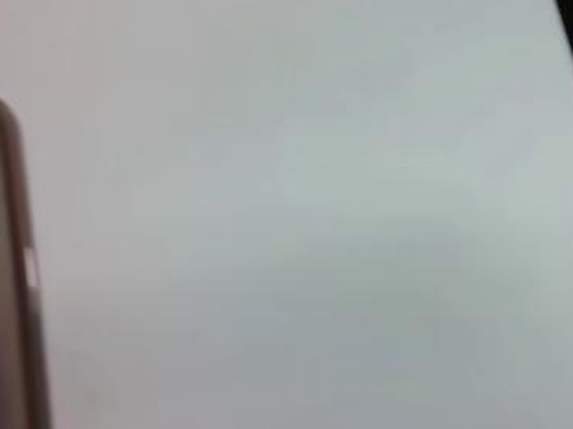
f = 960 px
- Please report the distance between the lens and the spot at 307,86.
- 0.470 metres.
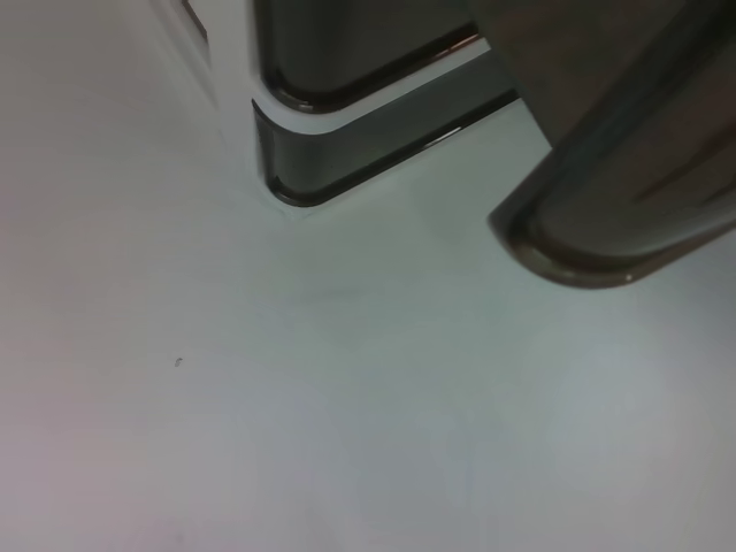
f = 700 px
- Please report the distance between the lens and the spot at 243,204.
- 0.306 metres.
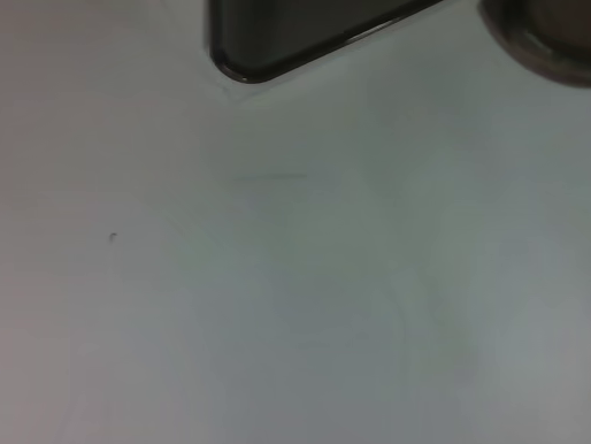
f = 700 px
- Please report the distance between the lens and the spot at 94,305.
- 0.293 metres.
